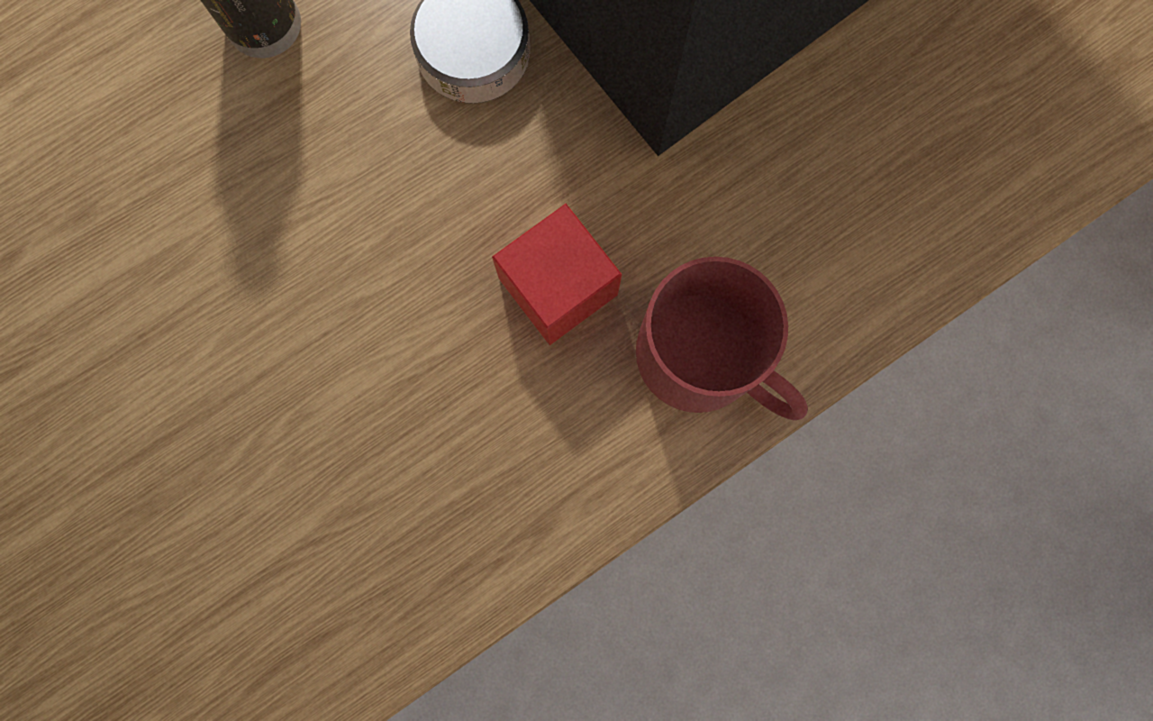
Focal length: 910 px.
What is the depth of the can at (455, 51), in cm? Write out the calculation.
Actual size ≈ 8.2 cm
Edges: (413, 51), (529, 51)
Size in pixels = 529 - 413 = 116 px
Distance = focal length * actual size / size in pixels = 910 * 8.2 / 116 = 64.3 cm
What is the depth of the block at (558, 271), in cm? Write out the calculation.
Actual size ≈ 6.5 cm
Edges: (518, 303), (597, 243)
Size in pixels = sqrt((597 - 518)^2 + (303 - 243)^2) = 99 px
Distance = focal length * actual size / size in pixels = 910 * 6.5 / 99 = 59.7 cm
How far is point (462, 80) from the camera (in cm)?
64.5
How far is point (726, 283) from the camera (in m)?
0.607
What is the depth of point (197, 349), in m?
0.647
